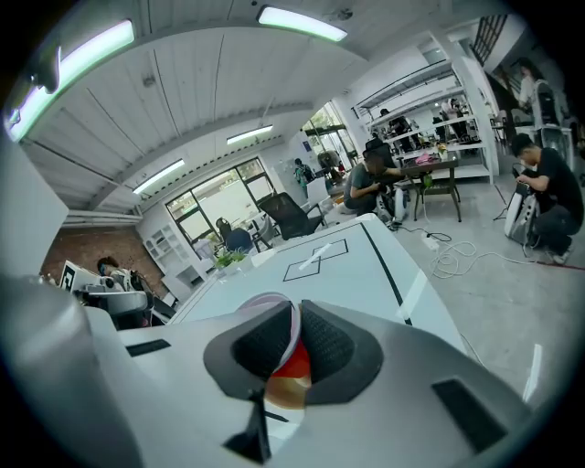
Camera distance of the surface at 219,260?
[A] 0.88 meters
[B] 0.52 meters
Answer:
B
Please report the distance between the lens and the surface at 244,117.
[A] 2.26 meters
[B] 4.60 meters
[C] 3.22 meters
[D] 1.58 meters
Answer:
A
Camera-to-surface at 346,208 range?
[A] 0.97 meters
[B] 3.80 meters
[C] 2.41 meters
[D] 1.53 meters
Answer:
C
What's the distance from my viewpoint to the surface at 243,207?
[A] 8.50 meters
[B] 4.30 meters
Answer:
B
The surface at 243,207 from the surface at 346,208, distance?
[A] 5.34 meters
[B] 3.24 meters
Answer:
B
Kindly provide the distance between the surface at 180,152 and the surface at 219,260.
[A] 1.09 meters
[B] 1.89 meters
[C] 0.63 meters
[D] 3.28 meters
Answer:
D
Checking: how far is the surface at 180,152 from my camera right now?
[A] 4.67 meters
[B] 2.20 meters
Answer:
B
